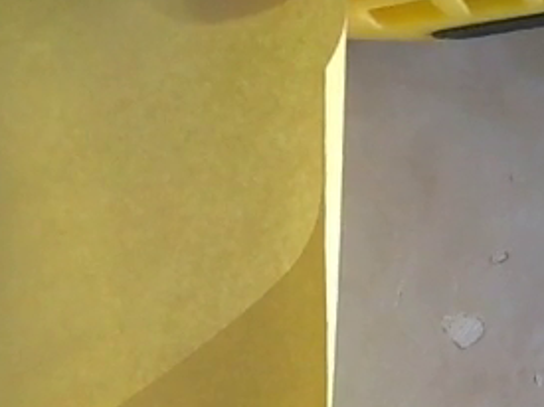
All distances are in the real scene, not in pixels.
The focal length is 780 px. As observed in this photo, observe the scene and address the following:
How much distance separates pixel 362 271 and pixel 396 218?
0.013 m

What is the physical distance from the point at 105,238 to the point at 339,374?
1.70 inches

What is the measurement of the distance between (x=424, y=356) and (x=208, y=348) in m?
0.038

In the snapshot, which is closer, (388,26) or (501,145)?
(388,26)

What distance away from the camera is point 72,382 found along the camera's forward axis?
11.4cm

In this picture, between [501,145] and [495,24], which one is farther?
[501,145]

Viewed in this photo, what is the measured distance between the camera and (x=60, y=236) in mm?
120

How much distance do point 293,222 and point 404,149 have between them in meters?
0.029

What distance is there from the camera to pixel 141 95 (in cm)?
12.9

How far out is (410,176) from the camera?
143 mm

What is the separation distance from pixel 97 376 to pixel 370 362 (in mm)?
44

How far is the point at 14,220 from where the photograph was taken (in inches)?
4.66

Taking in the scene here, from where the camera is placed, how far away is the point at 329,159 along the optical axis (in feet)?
0.447

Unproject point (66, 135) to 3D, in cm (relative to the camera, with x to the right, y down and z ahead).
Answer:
(-3.2, -1.0, 12.4)

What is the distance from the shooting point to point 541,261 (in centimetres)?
14.4

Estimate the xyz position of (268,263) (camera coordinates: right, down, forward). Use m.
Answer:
(-0.001, 0.010, 0.127)

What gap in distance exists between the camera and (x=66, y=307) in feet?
0.383

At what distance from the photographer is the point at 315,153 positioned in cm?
13.5

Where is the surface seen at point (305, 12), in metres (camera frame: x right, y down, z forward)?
(0.005, -0.029, 0.122)

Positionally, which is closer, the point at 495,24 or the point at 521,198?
the point at 495,24
